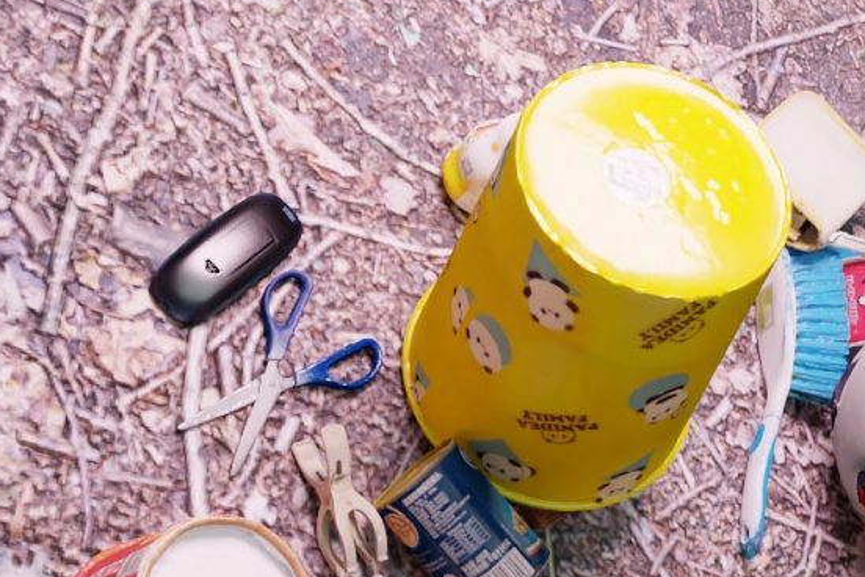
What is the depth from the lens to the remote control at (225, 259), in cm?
100.8
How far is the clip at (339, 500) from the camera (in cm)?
98.3
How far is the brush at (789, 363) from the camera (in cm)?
127.3
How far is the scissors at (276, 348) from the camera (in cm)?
100.9
